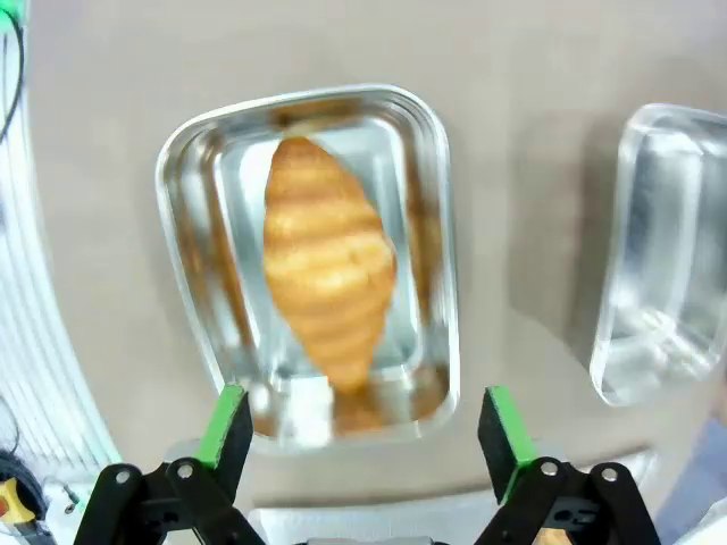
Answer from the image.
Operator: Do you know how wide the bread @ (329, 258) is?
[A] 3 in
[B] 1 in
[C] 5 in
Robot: [A]
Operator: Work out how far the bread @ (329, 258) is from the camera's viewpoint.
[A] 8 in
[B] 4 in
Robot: [A]
